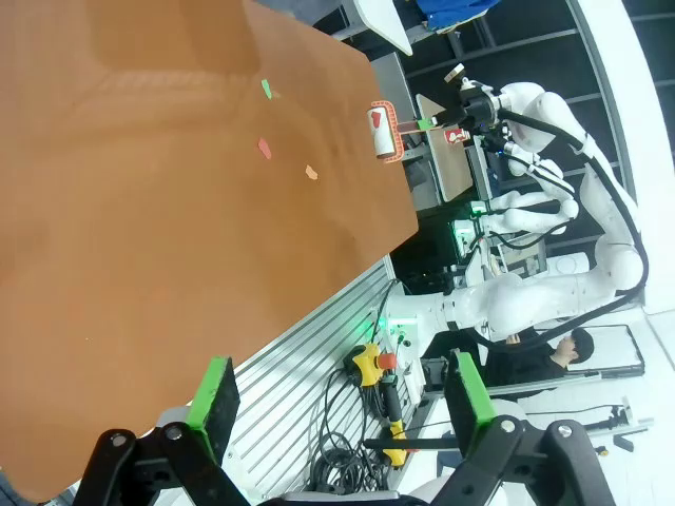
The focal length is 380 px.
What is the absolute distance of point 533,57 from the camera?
265.9 cm

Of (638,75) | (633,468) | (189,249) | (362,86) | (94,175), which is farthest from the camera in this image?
(638,75)

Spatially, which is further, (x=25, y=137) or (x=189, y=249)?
(x=189, y=249)

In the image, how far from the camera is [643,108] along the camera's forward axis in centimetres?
226.6

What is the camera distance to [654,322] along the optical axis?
2567mm

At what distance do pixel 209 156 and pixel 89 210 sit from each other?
0.639ft

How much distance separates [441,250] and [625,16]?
2.71m

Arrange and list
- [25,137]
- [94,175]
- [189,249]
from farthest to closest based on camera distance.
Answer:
[189,249]
[94,175]
[25,137]

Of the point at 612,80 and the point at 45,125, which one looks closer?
the point at 45,125

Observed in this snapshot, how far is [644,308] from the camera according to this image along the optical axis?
2.77 metres

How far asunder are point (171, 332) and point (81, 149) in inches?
8.35

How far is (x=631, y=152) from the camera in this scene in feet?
8.05

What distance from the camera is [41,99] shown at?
265 millimetres

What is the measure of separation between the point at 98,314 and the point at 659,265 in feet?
12.80

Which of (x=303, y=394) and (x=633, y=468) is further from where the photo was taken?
(x=633, y=468)

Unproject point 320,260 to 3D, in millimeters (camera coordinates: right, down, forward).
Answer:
(-30, 4, 664)

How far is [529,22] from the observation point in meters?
2.54

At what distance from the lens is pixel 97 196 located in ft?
1.05

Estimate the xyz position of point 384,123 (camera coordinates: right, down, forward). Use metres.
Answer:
(0.101, -0.287, 0.777)

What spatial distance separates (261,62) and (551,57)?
3.11 metres

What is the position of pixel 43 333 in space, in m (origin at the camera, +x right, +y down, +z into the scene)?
(-0.247, 0.063, 0.251)

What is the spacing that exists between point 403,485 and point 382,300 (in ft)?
1.70

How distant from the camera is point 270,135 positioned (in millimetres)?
600
